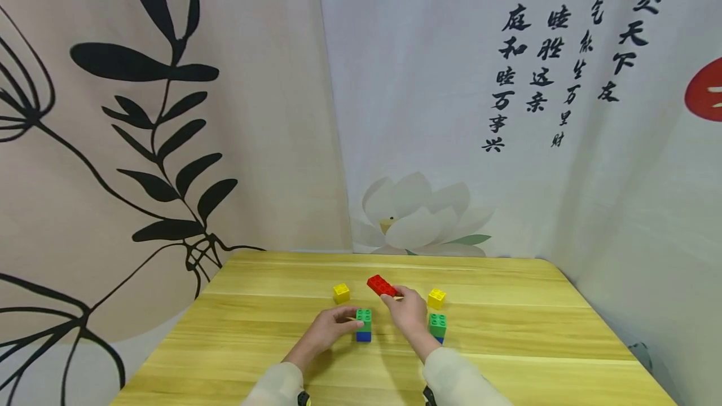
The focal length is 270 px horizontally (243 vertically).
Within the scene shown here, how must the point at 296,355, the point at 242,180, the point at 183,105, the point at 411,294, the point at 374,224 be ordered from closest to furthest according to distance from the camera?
the point at 296,355, the point at 411,294, the point at 183,105, the point at 242,180, the point at 374,224

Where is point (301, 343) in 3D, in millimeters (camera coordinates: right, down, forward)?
(-111, 271, 470)

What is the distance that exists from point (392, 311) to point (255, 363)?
0.29m

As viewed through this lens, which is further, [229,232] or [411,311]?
[229,232]

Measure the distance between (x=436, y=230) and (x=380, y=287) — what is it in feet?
0.98

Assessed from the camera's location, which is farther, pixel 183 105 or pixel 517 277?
pixel 517 277

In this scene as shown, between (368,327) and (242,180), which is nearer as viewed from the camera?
(368,327)

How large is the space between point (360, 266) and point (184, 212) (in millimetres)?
479

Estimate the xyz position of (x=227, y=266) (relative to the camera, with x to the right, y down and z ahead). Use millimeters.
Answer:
(-410, 208, 798)

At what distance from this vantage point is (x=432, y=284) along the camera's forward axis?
0.72 metres

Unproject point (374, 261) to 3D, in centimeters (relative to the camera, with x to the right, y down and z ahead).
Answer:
(2.6, 19.6, 81.7)

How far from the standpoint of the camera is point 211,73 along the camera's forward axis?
1.825 feet

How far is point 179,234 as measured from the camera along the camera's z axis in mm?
629

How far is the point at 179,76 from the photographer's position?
1.826ft

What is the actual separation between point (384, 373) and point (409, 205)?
0.43 meters

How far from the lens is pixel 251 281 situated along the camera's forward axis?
0.74 m

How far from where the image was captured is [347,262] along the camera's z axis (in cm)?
81.6

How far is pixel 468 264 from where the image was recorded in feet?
2.64

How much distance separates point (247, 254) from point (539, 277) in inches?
34.05

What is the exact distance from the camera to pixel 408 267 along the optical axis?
792 mm

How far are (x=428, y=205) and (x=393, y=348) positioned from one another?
15.61 inches

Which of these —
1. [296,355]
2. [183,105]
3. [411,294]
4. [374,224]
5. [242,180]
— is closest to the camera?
[296,355]

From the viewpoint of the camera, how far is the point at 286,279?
2.460 ft
